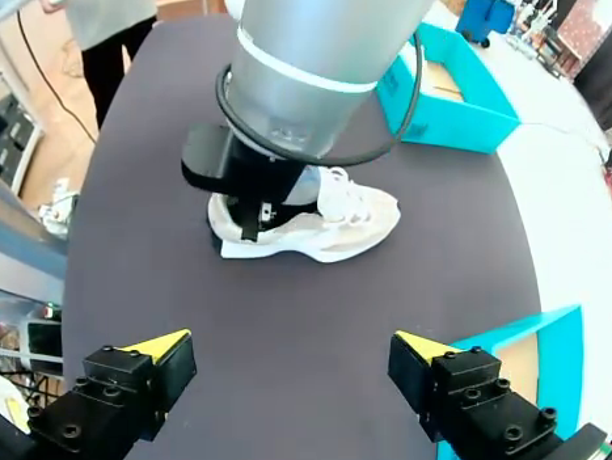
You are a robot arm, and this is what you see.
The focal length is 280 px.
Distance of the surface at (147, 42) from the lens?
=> 23.6 inches or so.
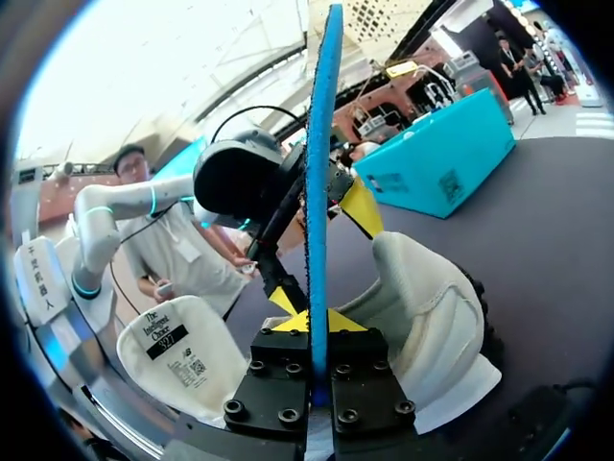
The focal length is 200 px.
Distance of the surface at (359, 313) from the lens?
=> 4.9 inches or so.
